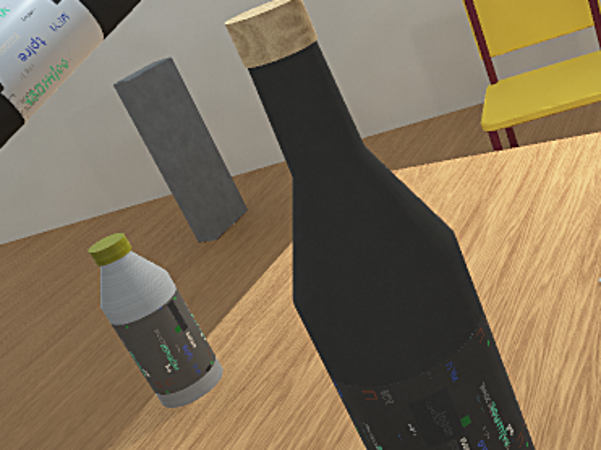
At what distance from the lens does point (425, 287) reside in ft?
0.97

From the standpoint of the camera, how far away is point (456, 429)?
0.32 meters

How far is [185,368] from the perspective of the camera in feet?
2.18

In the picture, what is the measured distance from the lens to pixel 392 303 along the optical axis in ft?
0.96

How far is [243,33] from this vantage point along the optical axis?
0.28 meters

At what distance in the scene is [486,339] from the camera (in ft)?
1.06
